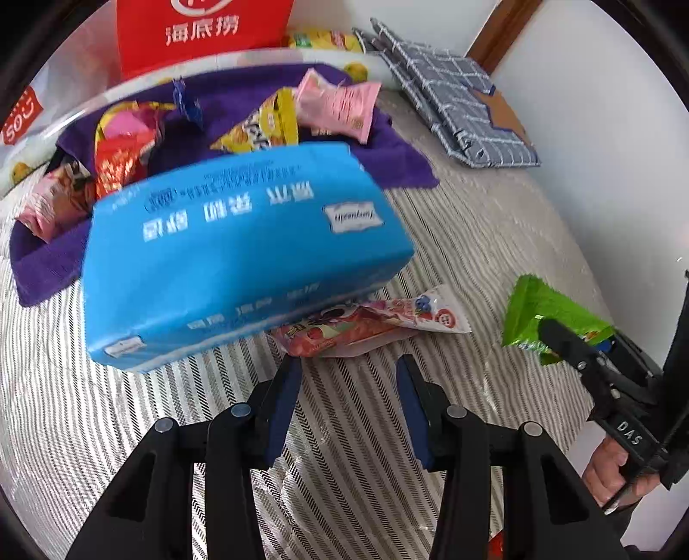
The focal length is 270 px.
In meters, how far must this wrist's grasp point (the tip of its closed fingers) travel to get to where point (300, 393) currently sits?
0.032

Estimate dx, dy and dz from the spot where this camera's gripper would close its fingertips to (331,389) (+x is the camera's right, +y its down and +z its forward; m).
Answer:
(-0.010, 0.018, 0.008)

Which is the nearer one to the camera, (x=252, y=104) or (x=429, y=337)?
(x=429, y=337)

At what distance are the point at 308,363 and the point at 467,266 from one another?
0.150m

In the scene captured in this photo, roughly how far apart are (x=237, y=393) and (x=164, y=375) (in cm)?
4.5

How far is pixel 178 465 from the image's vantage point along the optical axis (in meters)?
0.053

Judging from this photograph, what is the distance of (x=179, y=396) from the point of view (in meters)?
0.114

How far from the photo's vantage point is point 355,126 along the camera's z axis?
180 mm

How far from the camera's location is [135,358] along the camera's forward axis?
0.083m

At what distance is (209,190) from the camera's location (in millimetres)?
99

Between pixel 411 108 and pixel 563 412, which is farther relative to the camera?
pixel 411 108

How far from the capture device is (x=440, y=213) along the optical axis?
0.732 feet

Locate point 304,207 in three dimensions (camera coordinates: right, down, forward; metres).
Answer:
(-0.020, -0.037, 0.109)

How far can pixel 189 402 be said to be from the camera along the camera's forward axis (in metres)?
0.114

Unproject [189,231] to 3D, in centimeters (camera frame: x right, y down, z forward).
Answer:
(-6.4, -2.5, 9.0)

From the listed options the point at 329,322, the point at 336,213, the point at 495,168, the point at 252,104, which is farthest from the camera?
the point at 495,168

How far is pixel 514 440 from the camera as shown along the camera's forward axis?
64 millimetres

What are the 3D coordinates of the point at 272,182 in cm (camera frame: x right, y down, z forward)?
(-3.5, -5.0, 11.0)

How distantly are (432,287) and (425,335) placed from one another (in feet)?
0.129

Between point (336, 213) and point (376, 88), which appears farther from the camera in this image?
point (376, 88)

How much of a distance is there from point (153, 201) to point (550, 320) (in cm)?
23.0

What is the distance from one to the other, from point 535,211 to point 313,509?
1.353 feet

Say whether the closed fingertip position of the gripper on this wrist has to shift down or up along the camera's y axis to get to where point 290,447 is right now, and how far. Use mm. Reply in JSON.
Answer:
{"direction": "down", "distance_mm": 47}

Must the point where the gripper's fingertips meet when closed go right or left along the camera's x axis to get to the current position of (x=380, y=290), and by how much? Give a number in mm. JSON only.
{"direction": "right", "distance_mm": 20}

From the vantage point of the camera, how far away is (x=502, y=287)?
0.207 meters

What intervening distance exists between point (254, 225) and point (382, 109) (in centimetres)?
29.9

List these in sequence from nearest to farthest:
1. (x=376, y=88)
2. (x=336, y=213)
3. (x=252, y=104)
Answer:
(x=336, y=213) → (x=376, y=88) → (x=252, y=104)
